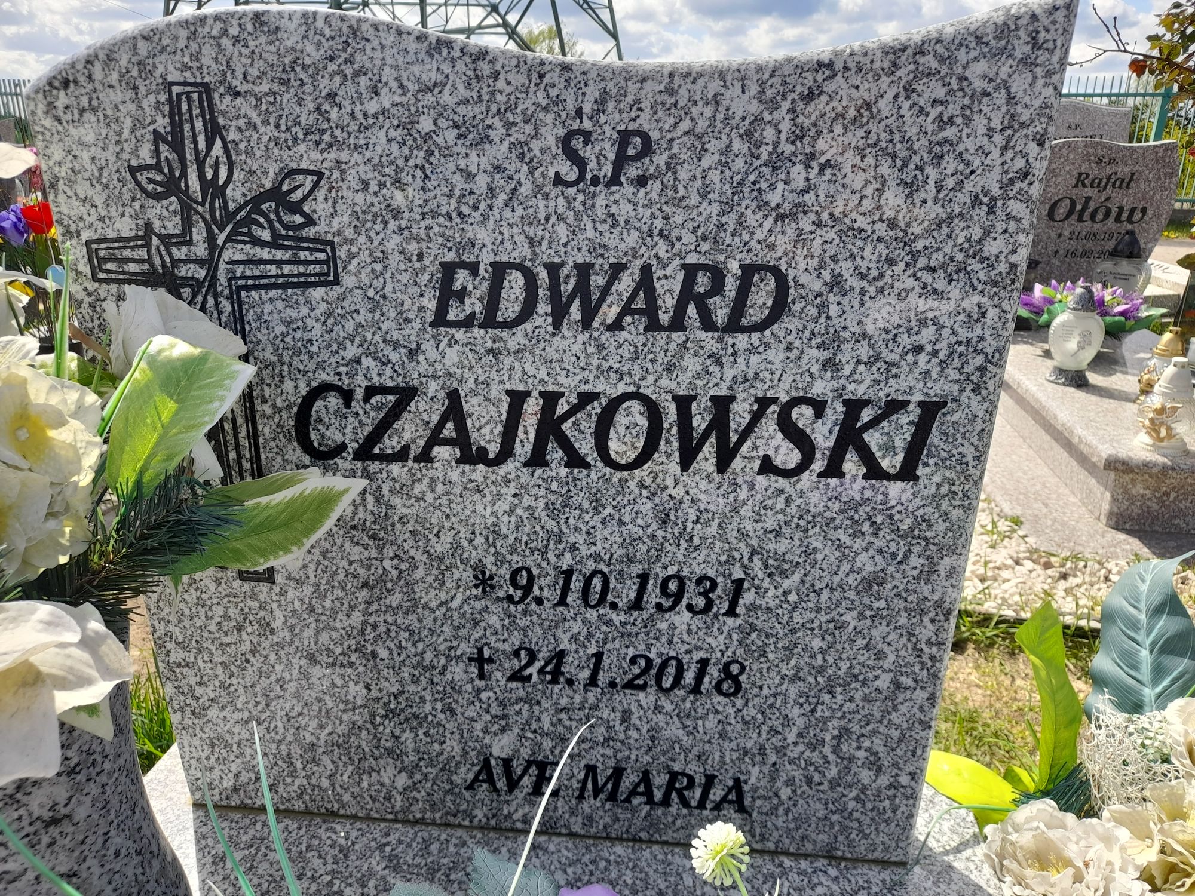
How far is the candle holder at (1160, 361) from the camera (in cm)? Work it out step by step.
Opposite edges: (1184, 343), (1136, 401)
True span ~ 22.7 cm
Span in pixels = sqrt((1184 - 1136)**2 + (401 - 343)**2) = 75 px
Focal length ~ 860 px
Distance = focal length * true span / span in pixels = 860 * 22.7 / 75 = 260.3 cm
